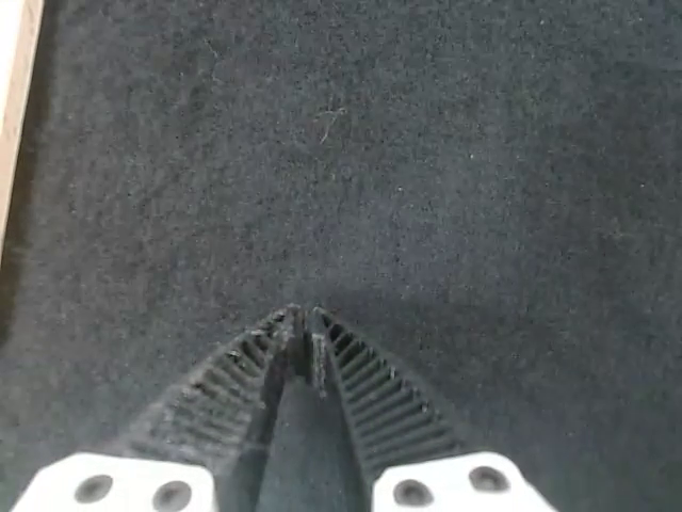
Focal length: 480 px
[request] Estimate, in the real 3D scene, the distance from the point at (356, 35) to the point at (79, 197). I need it in centimetres. Tell me briefly.
[reply] Taking depth into account, the point at (356, 35) and the point at (79, 197) are 9.3 cm apart.
[request] distance camera the point at (356, 35)
I need it in centimetres. Tell me briefly.
[reply] From where the picture was taken, the point at (356, 35) is about 14.8 cm away.
[request] Estimate how far from the lens the point at (200, 302) is. I need it in centimetres. Tell me briefly.
[reply] The depth of the point at (200, 302) is 13.4 cm.
[request] Determine whether the point at (79, 197) is positioned at a distance of less than 10 cm from the camera.
[reply] no
[request] Judging by depth only, is the point at (152, 105) nearer to the viewer than the point at (405, 433)?
[reply] no
